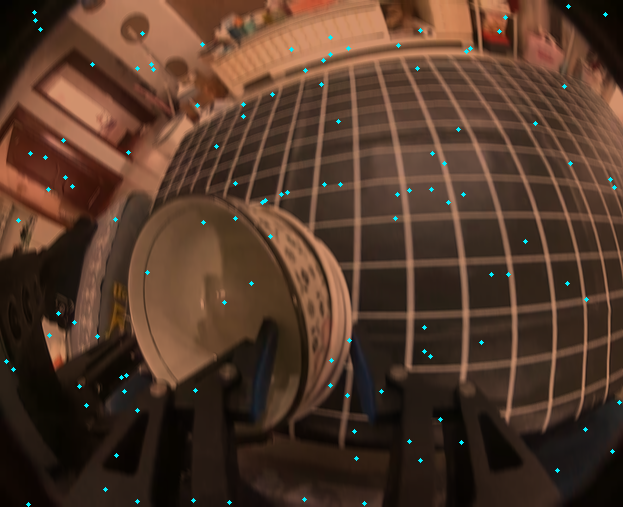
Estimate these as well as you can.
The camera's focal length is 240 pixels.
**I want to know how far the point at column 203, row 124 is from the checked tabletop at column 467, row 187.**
59.4 cm

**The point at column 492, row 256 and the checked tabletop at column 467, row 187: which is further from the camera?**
the checked tabletop at column 467, row 187

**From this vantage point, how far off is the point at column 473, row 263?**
18.2 cm

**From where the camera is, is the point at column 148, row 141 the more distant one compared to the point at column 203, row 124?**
yep

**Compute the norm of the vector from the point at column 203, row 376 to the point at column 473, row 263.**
22.0 cm

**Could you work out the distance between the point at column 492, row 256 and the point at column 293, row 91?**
44.0 cm

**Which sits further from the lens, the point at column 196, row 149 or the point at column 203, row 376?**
the point at column 196, row 149

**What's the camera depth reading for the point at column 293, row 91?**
37.7 cm

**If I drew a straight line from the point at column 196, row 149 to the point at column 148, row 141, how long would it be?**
266.6 cm

